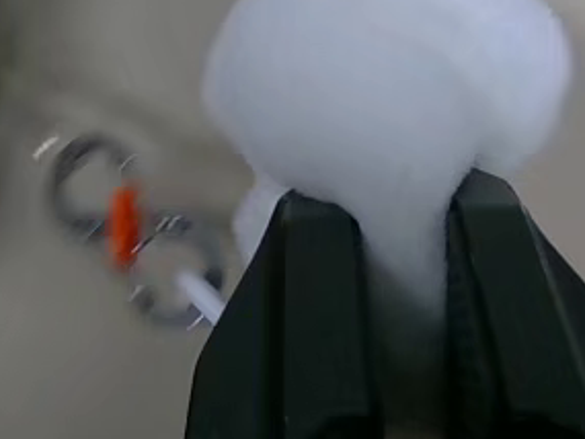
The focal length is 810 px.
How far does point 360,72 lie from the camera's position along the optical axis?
0.082m

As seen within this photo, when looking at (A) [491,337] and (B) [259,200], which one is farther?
(B) [259,200]

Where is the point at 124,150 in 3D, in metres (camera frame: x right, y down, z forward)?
(-0.031, -0.013, 0.149)

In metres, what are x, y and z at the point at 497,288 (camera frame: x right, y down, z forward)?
(0.017, 0.006, 0.069)

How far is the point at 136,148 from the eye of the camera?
0.149m

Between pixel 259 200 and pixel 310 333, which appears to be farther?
pixel 259 200

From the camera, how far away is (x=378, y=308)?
77mm

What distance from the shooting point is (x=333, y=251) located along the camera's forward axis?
0.235 feet

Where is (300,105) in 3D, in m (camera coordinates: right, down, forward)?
(0.001, -0.012, 0.083)

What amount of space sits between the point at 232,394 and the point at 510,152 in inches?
1.66

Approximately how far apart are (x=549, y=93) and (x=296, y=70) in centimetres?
3.0

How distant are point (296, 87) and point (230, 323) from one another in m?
0.028

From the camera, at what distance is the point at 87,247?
5.70 inches

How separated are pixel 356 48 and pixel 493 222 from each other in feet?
0.080

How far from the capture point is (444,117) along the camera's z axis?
0.263 feet

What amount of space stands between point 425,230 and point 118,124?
88mm

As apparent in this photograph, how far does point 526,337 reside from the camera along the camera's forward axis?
0.066 metres

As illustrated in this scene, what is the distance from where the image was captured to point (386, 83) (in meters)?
0.081

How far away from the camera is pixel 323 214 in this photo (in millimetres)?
74
